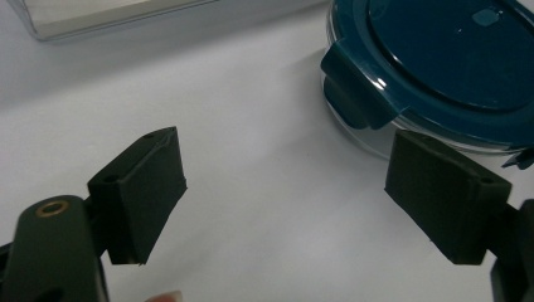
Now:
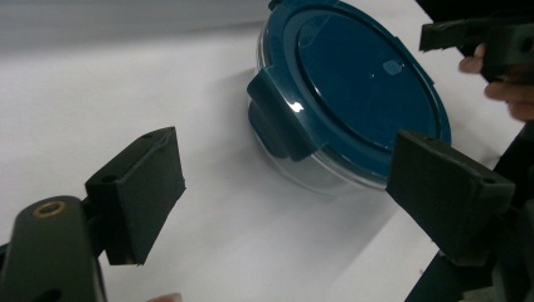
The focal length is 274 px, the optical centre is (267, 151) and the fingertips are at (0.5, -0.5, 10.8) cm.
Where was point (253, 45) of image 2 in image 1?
[323, 25]
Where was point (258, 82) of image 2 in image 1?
[331, 56]
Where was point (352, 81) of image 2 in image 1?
[434, 40]
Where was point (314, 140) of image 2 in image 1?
[393, 105]
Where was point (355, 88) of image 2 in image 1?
[439, 48]
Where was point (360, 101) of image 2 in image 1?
[446, 60]
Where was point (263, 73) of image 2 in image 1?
[335, 47]
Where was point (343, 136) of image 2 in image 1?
[428, 99]
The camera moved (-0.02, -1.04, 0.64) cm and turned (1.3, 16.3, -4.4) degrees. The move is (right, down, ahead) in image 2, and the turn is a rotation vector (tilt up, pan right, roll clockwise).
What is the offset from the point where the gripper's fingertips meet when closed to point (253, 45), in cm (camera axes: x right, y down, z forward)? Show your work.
Match in image 1: (323, 25)
Lens distortion: small
Corrected for the turn = (323, 25) rotated by (-1.3, -16.3, 4.4) degrees = (253, 37)
Shift in y = 37 − 45 = -8 px, too small to triangulate
Estimated depth ≈ 25.2 cm
Right of the camera = (x − centre x) × depth ÷ focal length = (253 − 267) × 25.2 ÷ 274 = -1.3 cm
Down from the camera = (y − centre y) × depth ÷ focal length = (45 − 151) × 25.2 ÷ 274 = -9.7 cm
From the fingertips = (right, down, depth) − fingertips = (-1.3, -9.7, 25.2) − (0.5, -0.5, 10.8) = (-1.8, -9.2, 14.4) cm
Between the fingers? no
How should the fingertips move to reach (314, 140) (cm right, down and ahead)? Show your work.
Match in image 1: (393, 105)
Lens distortion: small
Corrected for the turn = (393, 105) rotated by (-1.3, -16.3, 4.4) degrees = (310, 121)
Shift in y = 121 − 140 = -19 px
Pixels from centre = 121 − 151 = -30 px
Depth = (focal length × move down − pixels from centre × move ahead) ÷ shift = (274 × (-1.04) − (-30) × 0.64) ÷ (-19) = (-284.96 − (-19.2)) ÷ (-19) = -265.76 ÷ (-19) = 14.0 cm
Right of the camera = (x − centre x) × depth ÷ focal length = (314 − 267) × 14.0 ÷ 274 = 2.4 cm
Down from the camera = (y − centre y) × depth ÷ focal length = (140 − 151) × 14.0 ÷ 274 = -0.6 cm
From the fingertips = (right, down, depth) − fingertips = (2.4, -0.6, 14.0) − (0.5, -0.5, 10.8) = (1.9, -0.1, 3.2) cm
Between the fingers? no
